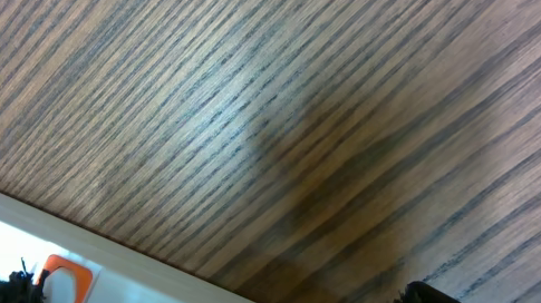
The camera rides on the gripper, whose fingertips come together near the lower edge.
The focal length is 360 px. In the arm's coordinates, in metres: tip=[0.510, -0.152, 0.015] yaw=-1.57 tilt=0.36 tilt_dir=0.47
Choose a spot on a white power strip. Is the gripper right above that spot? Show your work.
White power strip: pixel (145, 302)
Going straight down, the gripper lands at: (238, 270)
Gap right in the picture ≈ -0.023 m
Gap up in the picture ≈ -0.003 m
Picture right, in the arm's axes = (cos(yaw), sin(yaw)) = (cos(-1.57), sin(-1.57)) = (0.001, -1.000)
Picture up, in the arm's axes = (-sin(yaw), cos(yaw)) = (1.000, 0.001)
Move = gap right · picture right + gap up · picture up = -0.023 · (0.001, -1.000) + (-0.003) · (1.000, 0.001) = (-0.003, 0.023) m
Target = tip + move = (0.510, -0.152) + (-0.003, 0.023) = (0.507, -0.129) m
Distance to move = √((-0.003)² + 0.023²) = 0.023 m
Lined up (within 0.02 m)? 0.023 ≥ 0.02, so no
